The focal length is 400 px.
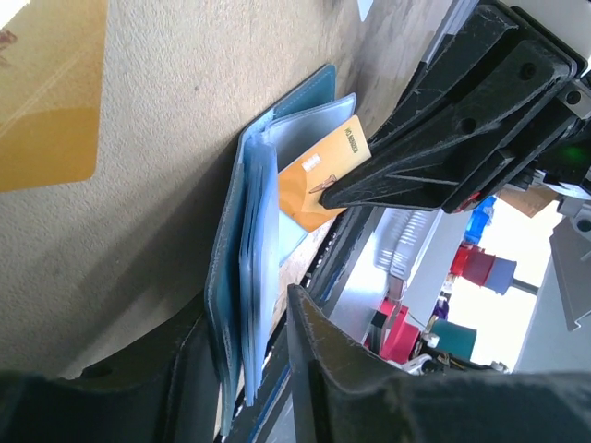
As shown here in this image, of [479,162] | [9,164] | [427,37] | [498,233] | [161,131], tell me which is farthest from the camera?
[498,233]

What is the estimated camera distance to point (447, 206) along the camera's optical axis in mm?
247

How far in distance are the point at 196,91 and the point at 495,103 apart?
0.468ft

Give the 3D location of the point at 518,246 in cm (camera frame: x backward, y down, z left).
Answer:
(-283.1, 17.8, -155.6)

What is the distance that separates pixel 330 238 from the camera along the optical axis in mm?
331

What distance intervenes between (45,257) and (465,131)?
18.7 centimetres

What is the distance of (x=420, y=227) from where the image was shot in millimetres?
710

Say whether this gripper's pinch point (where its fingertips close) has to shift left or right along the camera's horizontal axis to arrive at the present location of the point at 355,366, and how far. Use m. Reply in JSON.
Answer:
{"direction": "right", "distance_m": 0.026}

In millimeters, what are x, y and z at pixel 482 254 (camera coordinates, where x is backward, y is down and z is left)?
(-2723, 222, -1257)

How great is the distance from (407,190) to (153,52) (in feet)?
0.582

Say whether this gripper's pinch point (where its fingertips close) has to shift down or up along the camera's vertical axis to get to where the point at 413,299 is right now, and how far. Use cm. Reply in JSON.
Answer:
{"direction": "down", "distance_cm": 47.9}

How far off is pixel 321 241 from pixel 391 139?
0.414 feet

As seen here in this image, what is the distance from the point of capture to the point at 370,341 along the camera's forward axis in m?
0.944

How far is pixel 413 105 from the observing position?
0.212 m

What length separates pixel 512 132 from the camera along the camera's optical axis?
0.204 meters

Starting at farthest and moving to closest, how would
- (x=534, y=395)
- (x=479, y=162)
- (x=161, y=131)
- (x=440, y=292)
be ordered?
(x=440, y=292) > (x=479, y=162) > (x=161, y=131) > (x=534, y=395)

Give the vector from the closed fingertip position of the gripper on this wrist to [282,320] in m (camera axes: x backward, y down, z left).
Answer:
(-0.151, 0.049, -0.005)

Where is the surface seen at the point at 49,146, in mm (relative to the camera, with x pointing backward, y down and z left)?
(-76, -15, 49)

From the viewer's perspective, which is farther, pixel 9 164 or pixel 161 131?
pixel 161 131

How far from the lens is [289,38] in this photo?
165 mm

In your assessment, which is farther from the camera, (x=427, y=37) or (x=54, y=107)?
(x=427, y=37)

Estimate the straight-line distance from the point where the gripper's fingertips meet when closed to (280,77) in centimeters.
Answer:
9.0

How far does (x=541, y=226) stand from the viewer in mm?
2849

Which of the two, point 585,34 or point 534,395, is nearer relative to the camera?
point 534,395

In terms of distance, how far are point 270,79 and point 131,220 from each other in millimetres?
82

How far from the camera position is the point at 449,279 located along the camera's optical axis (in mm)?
2810

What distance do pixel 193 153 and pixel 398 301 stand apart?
878 mm
